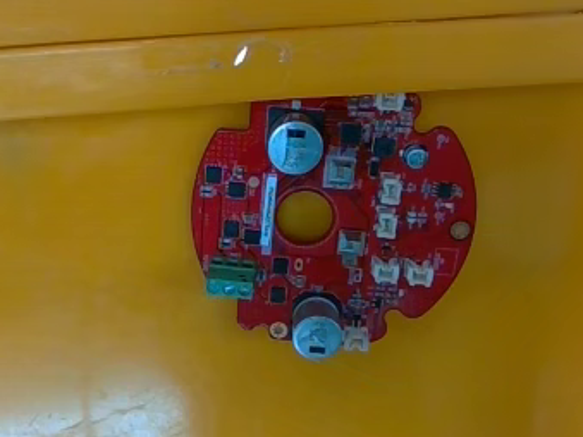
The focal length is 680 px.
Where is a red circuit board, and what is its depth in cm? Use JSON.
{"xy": [434, 226], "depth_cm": 22.3}
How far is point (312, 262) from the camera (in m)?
0.23
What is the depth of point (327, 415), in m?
0.26
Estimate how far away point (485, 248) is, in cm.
23.8
